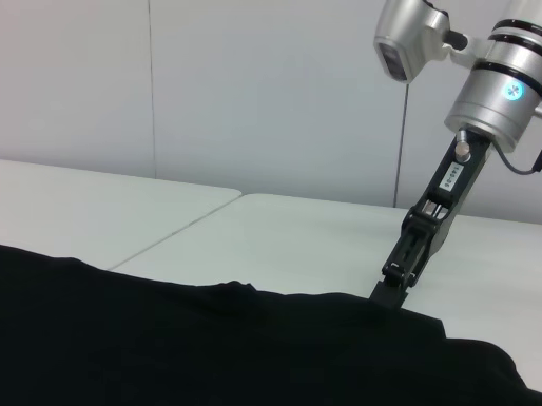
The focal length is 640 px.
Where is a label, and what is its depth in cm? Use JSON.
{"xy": [456, 169], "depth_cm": 49.2}
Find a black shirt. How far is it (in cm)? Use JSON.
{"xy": [45, 377], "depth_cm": 44.0}
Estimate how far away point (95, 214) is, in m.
0.799
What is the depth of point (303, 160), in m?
0.886
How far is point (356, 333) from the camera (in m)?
0.488
